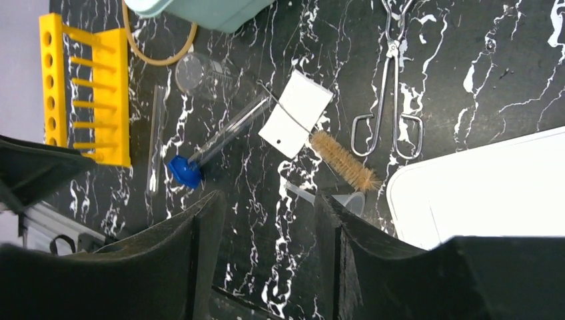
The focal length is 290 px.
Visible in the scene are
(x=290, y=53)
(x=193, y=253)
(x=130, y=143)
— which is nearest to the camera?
(x=193, y=253)

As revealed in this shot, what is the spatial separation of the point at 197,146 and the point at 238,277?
206mm

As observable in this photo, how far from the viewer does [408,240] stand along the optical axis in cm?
31.0

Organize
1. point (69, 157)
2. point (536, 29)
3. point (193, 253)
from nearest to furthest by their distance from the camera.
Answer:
point (193, 253) → point (536, 29) → point (69, 157)

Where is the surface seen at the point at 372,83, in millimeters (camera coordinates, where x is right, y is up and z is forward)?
(102, 90, 328)

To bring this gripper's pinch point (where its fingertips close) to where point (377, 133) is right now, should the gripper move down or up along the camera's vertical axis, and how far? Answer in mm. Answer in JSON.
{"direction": "up", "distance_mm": 51}

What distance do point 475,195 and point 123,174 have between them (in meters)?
0.53

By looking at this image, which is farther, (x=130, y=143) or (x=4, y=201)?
(x=130, y=143)

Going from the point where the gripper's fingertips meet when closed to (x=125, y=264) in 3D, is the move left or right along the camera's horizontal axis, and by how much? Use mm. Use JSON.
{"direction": "left", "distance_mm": 21}

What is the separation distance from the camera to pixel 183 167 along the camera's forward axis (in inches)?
15.94

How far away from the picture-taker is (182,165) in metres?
0.41

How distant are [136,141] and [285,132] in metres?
0.28

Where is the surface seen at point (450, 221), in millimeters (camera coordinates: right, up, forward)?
(170, -59, 291)

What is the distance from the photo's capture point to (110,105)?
48.3 cm

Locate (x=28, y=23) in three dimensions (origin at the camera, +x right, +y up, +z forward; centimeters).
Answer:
(-53.2, 29.3, 59.9)

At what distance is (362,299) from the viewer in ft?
0.20

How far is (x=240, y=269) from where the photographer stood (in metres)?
0.42

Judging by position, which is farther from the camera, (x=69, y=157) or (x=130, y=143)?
(x=130, y=143)

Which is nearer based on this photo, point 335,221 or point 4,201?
point 335,221

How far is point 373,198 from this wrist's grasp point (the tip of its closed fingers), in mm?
220

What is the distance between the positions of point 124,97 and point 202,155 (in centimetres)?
20.1

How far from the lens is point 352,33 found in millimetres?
334

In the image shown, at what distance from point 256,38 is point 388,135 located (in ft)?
0.70

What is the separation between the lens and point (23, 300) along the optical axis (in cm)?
3.6

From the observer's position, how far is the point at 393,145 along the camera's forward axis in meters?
0.32

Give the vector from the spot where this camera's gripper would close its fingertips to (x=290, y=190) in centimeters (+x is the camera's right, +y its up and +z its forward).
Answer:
(1.8, -1.8, 22.5)

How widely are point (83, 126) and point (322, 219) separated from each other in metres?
0.47
